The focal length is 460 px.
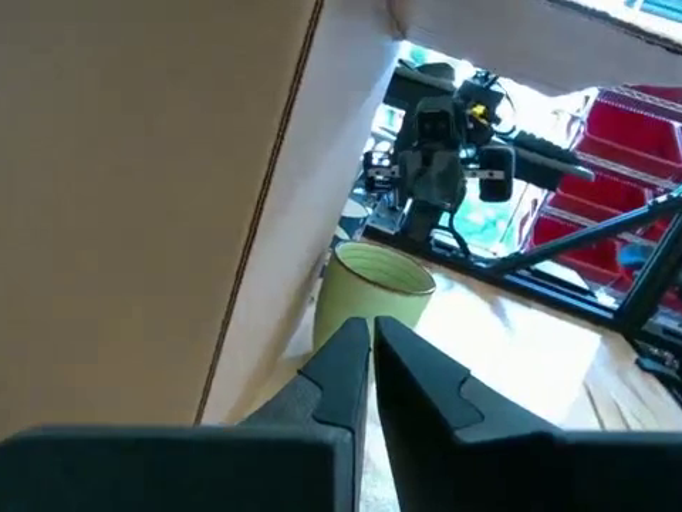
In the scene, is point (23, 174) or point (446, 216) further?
point (446, 216)

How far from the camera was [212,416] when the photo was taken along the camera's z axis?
207mm

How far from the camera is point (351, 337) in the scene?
0.091 m

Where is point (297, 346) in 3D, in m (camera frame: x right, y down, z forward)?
(-0.036, 0.074, 0.378)

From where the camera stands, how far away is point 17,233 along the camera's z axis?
170 millimetres

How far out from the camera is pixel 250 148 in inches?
5.92

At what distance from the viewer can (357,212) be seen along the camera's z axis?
0.461 metres

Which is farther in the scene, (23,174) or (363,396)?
(23,174)

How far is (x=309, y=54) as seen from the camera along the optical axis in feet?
0.477

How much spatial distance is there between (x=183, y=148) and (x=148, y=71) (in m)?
0.026

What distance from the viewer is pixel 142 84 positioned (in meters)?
0.146

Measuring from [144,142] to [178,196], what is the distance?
0.021 meters

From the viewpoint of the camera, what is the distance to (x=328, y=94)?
185 millimetres

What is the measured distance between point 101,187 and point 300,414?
134mm

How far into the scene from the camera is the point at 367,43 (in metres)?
0.218

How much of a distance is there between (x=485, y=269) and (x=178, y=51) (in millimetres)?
654

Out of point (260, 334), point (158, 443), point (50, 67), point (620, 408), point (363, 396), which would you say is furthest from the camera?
point (620, 408)

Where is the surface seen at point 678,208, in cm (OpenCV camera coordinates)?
(49.9, -7.0, 68.8)

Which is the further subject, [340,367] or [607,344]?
[607,344]

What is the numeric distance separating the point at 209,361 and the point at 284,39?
0.396 feet

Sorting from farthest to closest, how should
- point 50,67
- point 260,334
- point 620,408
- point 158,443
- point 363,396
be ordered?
point 620,408, point 260,334, point 50,67, point 363,396, point 158,443

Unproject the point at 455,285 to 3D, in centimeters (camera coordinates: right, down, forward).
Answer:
(16.0, 4.1, 65.0)

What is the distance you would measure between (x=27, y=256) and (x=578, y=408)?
0.480 meters
